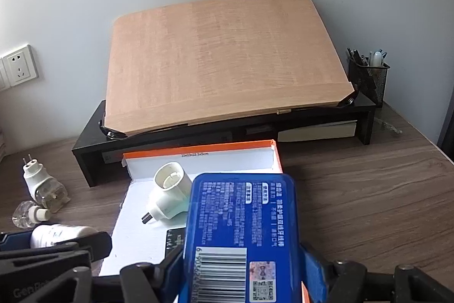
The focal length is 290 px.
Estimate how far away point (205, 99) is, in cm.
39.8
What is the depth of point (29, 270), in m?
0.090
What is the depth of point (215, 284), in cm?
11.6
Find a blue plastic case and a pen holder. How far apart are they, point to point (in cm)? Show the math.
Blue plastic case: at (242, 237), depth ≈ 12.8 cm
Pen holder: at (370, 78), depth ≈ 54.2 cm
Gap across the image ≈ 37.0 cm
Depth gap = 54.2 - 12.8 = 41.4 cm
Total distance = √(gap across the image² + depth gap²) = √(37.0² + 41.4²) = 55.5 cm
